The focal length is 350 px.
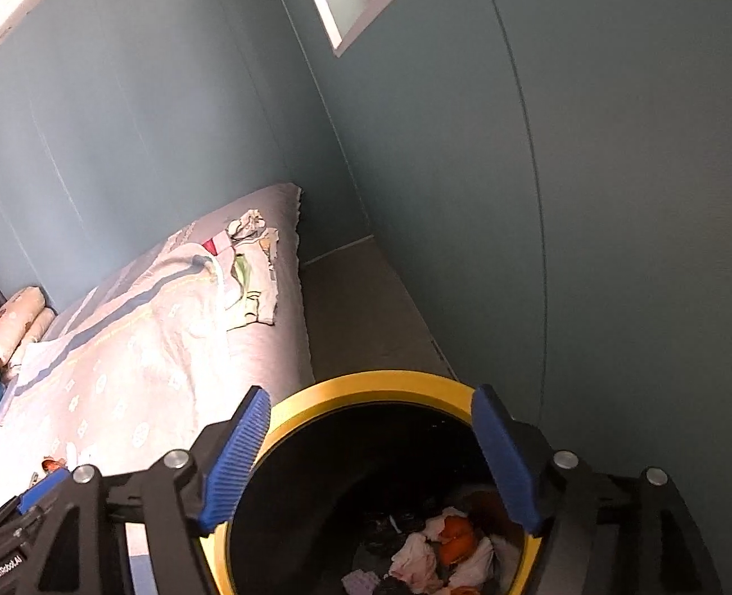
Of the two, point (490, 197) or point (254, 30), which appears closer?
point (490, 197)

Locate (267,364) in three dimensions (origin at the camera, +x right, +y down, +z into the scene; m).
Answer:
(-0.158, 0.108, 0.536)

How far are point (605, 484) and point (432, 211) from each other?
1.712 ft

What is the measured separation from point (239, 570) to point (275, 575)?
0.185 ft

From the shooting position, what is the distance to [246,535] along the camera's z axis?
237 mm

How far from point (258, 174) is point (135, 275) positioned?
76.0 cm

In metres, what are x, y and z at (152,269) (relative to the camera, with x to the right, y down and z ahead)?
(-0.661, -0.086, 0.924)

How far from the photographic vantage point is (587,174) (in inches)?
6.31

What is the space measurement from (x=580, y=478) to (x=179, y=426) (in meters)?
0.505

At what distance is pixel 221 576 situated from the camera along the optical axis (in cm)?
18.0

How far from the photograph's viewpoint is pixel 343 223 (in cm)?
177.5

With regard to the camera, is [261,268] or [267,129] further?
[267,129]

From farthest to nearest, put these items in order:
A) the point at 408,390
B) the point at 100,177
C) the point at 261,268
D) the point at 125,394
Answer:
the point at 100,177 → the point at 261,268 → the point at 125,394 → the point at 408,390

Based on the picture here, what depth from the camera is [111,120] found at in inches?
47.64

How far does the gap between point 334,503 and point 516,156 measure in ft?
1.260

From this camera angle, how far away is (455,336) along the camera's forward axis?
0.753 meters

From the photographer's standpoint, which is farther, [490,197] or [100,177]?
[100,177]

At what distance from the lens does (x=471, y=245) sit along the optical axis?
1.393 ft

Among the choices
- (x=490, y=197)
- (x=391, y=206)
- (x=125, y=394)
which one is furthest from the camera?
(x=391, y=206)

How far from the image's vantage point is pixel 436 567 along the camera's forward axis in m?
0.317

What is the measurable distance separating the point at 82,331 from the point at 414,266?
3.453ft

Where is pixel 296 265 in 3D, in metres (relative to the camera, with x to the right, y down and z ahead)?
(-0.211, -0.098, 1.037)

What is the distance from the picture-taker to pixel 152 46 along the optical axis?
3.541 ft
